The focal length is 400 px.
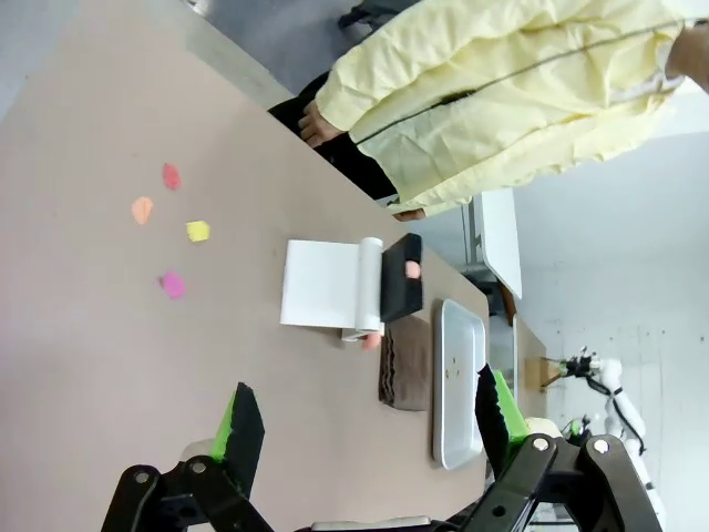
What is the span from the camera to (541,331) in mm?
3962

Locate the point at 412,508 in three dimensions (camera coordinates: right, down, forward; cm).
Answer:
(9.4, 41.2, 66.5)

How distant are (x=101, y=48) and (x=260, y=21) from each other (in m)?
1.422

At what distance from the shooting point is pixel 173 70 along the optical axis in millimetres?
338

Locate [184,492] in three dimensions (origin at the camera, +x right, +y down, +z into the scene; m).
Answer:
(-0.045, 0.052, 0.086)

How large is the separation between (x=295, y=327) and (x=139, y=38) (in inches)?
14.49

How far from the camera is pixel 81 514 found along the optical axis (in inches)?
8.74

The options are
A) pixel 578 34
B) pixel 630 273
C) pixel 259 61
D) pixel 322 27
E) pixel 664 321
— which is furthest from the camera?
pixel 630 273

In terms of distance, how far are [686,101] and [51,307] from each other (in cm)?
220.6

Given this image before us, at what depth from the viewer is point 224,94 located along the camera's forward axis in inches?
15.68

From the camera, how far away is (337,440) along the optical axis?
20.01 inches

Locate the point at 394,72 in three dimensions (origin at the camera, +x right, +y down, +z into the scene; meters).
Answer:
(0.055, -0.359, 0.605)

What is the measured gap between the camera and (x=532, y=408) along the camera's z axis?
92.34 inches

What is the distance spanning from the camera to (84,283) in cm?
26.1

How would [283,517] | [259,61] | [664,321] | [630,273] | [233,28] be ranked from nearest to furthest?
1. [283,517]
2. [233,28]
3. [259,61]
4. [664,321]
5. [630,273]

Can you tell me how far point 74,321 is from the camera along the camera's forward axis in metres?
0.251

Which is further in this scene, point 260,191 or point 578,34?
point 578,34

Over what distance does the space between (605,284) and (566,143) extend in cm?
375.8

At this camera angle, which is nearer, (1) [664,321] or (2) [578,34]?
(2) [578,34]

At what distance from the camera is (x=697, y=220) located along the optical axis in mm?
2887

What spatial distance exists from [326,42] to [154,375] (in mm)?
1938

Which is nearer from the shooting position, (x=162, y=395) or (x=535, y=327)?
(x=162, y=395)

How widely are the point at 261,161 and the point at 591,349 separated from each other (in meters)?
4.082
